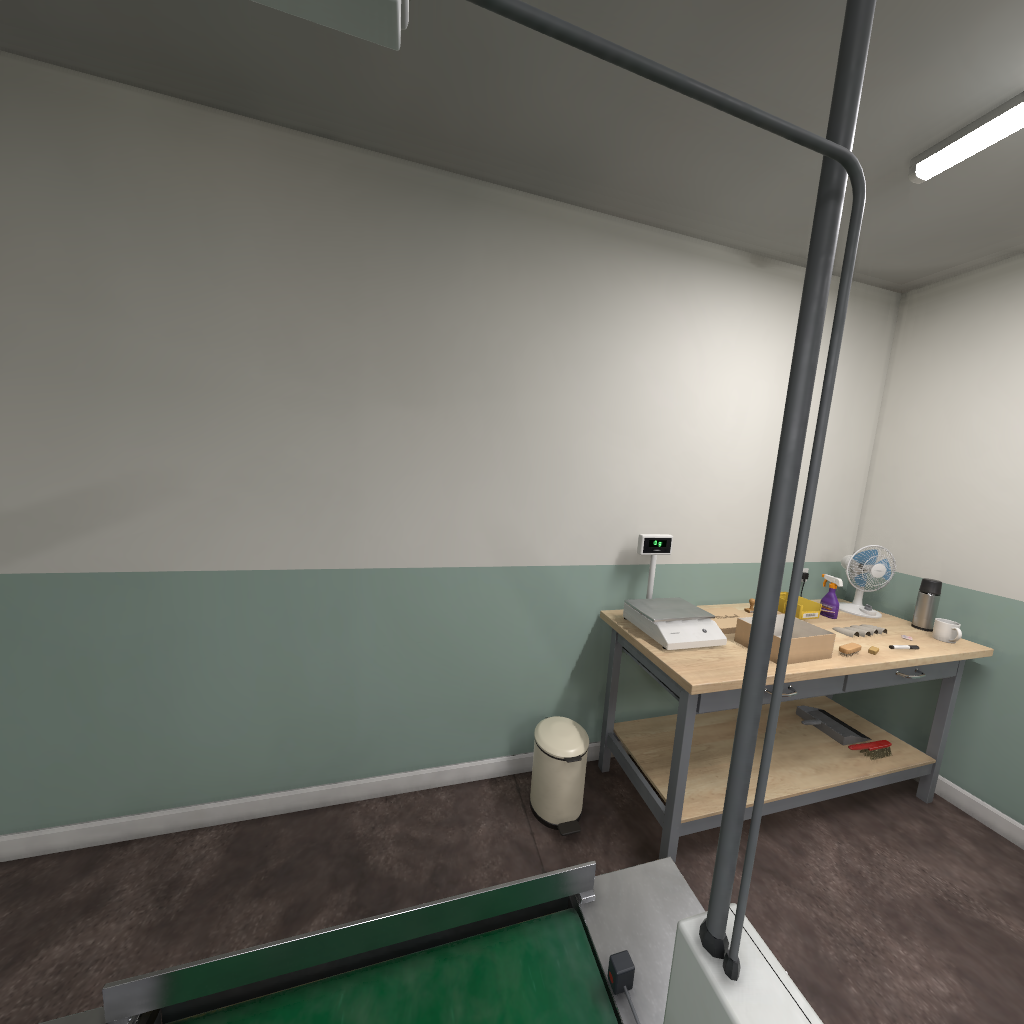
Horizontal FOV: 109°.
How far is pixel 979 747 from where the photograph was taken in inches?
69.88

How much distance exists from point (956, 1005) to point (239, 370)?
124.10 inches

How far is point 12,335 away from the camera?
45.91 inches

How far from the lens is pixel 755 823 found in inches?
14.86

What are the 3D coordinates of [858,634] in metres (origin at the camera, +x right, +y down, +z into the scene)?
(1.661, 0.587, 1.737)

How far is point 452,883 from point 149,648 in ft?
4.78

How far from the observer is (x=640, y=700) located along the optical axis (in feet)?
6.66

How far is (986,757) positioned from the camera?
175.3cm

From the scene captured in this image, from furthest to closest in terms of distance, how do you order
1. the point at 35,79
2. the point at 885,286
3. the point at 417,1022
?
the point at 885,286 > the point at 35,79 > the point at 417,1022

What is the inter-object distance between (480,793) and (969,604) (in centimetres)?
260.7

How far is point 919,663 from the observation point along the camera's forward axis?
1565 mm

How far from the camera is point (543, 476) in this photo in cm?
169.7

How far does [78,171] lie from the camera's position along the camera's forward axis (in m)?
1.15

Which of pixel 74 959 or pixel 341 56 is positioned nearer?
pixel 341 56

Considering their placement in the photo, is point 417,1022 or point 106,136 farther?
point 106,136

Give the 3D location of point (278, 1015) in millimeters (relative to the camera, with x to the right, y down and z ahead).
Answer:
(-344, 741, 533)

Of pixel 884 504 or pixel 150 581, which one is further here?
pixel 884 504

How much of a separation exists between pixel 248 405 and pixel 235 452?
184 millimetres

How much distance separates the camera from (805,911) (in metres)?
1.35

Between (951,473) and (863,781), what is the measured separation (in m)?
1.61

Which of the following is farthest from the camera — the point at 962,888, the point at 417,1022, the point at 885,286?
the point at 885,286

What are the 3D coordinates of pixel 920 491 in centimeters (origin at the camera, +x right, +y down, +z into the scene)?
(226.1, -11.3, 200.5)

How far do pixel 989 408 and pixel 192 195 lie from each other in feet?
11.52
